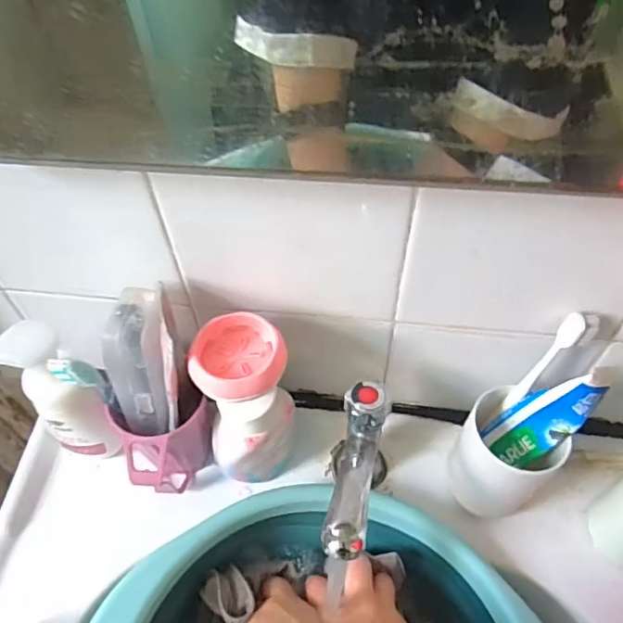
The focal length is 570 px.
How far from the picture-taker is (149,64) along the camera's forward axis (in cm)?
100.1

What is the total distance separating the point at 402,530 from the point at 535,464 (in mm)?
119

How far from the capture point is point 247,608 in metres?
0.427

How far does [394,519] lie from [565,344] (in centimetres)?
20.0

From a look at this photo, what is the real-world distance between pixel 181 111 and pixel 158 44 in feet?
0.403

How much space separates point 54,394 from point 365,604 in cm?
27.8

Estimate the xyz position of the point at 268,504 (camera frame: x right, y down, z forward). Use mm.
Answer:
(-34, 153, 448)

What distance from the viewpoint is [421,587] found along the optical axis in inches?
18.48

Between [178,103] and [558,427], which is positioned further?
[178,103]

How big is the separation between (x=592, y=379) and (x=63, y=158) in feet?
1.142

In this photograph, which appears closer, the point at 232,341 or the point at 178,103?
the point at 232,341

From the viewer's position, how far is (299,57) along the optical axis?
49.2 centimetres

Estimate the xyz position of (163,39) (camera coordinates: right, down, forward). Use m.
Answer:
(-0.258, -0.474, 0.986)

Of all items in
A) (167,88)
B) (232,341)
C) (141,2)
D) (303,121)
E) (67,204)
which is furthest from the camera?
(167,88)

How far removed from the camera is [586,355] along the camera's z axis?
0.421m

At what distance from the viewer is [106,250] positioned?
1.568ft

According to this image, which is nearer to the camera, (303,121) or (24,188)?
(24,188)

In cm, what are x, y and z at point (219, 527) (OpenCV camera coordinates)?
(-7.0, 16.3, 42.7)

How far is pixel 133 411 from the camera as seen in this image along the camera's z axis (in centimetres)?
42.5

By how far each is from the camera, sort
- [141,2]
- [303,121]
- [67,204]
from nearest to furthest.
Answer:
[67,204]
[303,121]
[141,2]

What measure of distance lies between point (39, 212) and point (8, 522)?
10.20 inches

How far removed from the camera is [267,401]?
0.419 meters

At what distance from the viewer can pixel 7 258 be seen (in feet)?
1.405
